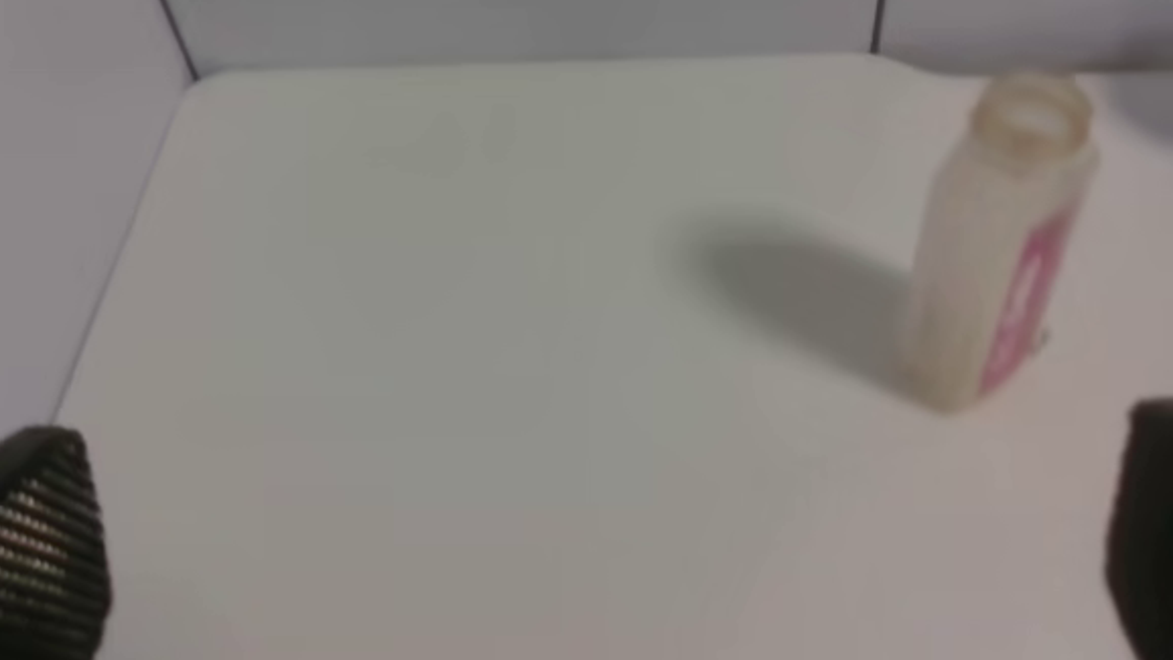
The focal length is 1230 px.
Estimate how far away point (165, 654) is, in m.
0.466
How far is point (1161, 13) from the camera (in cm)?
66.7
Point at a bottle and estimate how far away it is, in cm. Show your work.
Location: (1001, 254)
Endpoints: (924, 217), (1059, 261)
Span in pixels = √((1059 - 924)² + (261 - 217)²) = 142 px
Real span ≈ 5.0 cm
Distance from the camera = focal length · real span / span in pixels = 1230 · 5.0 / 142 = 43.3 cm
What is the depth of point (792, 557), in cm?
47.2
